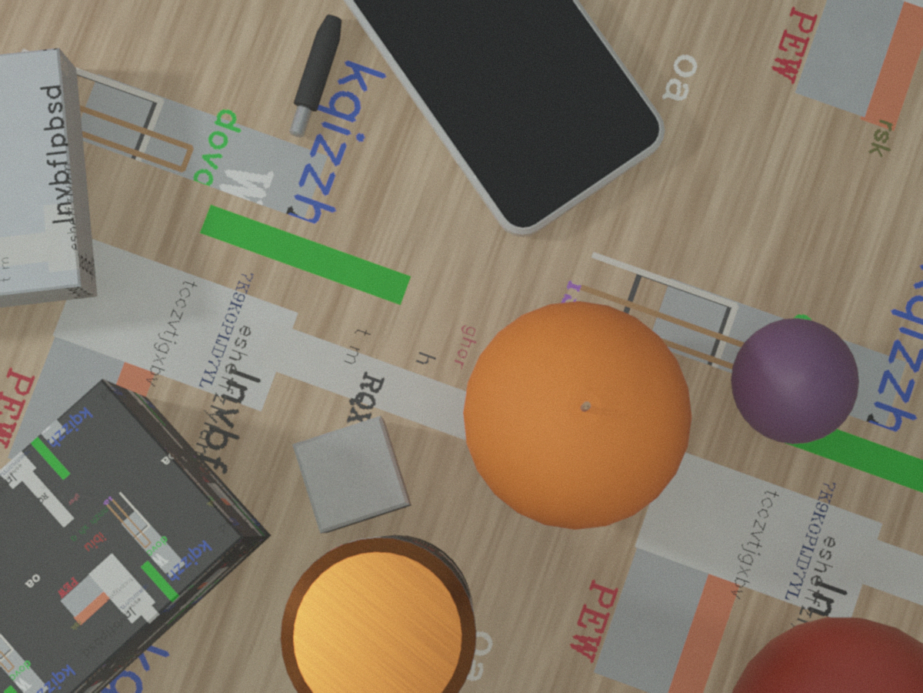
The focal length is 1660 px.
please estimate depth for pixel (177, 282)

59.1 cm

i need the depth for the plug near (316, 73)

59.0 cm

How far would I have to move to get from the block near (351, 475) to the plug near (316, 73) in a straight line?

14.5 cm

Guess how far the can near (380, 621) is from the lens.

44.6 cm

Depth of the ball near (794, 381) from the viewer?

54.5 cm

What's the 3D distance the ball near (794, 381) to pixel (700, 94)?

11.8 cm

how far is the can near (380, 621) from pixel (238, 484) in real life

15.1 cm

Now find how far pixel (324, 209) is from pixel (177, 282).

5.8 cm

